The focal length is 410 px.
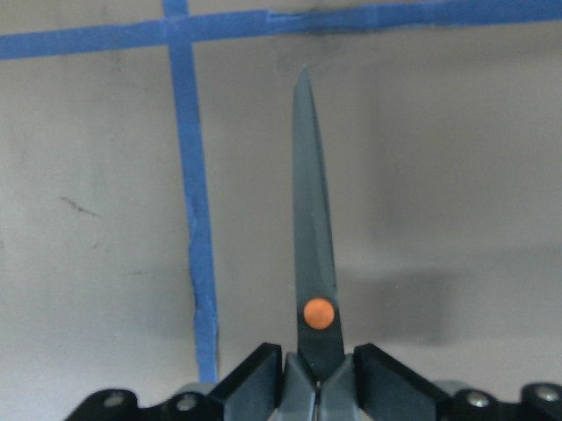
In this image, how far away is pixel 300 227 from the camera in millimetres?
149

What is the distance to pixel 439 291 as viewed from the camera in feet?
0.563

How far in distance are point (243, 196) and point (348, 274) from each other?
5.5 centimetres

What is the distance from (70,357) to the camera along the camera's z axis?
0.190 meters

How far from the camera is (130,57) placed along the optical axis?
168 millimetres

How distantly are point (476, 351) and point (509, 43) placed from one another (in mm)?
127

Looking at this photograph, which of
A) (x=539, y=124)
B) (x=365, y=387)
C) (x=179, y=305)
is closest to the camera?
(x=365, y=387)

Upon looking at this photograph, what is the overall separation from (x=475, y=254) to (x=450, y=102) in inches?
2.49

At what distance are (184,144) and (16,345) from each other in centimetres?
12.6

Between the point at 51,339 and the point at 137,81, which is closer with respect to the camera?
the point at 137,81

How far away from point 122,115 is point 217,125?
0.134ft

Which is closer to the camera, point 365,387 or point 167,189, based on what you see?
point 365,387

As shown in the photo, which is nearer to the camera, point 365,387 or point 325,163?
point 365,387

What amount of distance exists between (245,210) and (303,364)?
2.66 inches

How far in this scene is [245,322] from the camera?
180mm

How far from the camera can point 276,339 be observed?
181 millimetres

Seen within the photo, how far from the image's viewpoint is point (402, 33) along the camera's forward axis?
0.520 feet

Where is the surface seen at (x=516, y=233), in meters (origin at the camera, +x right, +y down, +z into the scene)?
(0.095, 0.010, 0.166)

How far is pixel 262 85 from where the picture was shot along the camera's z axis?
165 millimetres

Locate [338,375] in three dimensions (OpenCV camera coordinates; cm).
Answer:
(1.7, 5.3, 13.0)

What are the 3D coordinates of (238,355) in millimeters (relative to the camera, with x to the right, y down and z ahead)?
(-21, 66, 183)

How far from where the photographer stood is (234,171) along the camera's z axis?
17.1 centimetres

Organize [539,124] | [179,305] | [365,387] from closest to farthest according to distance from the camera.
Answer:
[365,387]
[539,124]
[179,305]
